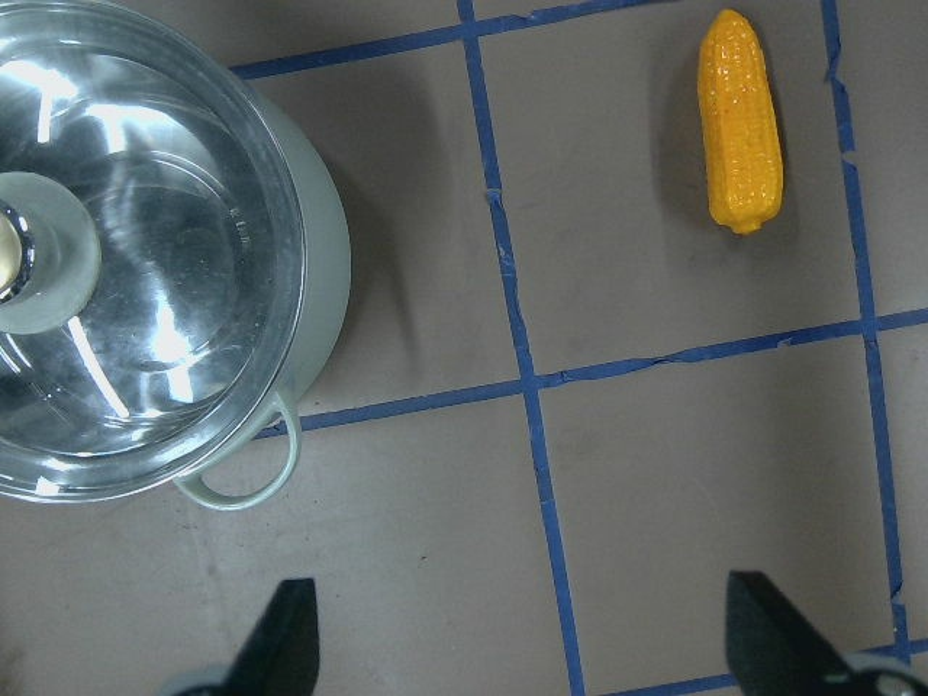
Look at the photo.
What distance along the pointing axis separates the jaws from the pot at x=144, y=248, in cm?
26.2 cm
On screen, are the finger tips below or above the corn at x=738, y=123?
below
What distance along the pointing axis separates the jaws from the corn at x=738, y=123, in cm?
26.2 cm
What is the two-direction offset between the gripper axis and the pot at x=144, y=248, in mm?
left: 211 mm / up: 96 mm
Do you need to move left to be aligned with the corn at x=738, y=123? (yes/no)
no
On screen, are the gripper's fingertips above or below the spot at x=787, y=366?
below
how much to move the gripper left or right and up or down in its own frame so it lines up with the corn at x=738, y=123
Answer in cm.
right: 15.2 cm / up: 17.1 cm
